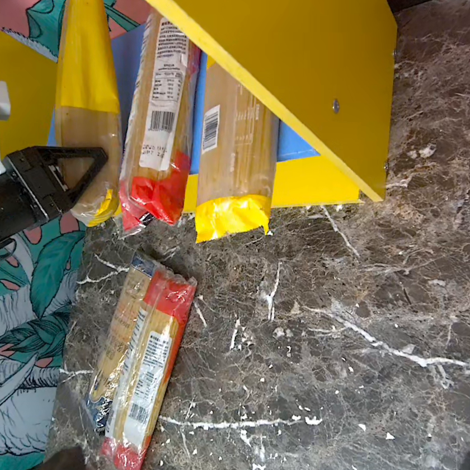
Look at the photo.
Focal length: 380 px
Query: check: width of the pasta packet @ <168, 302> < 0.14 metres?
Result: Yes.
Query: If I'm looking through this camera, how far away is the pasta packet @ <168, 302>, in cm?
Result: Estimated at 53.8 centimetres.
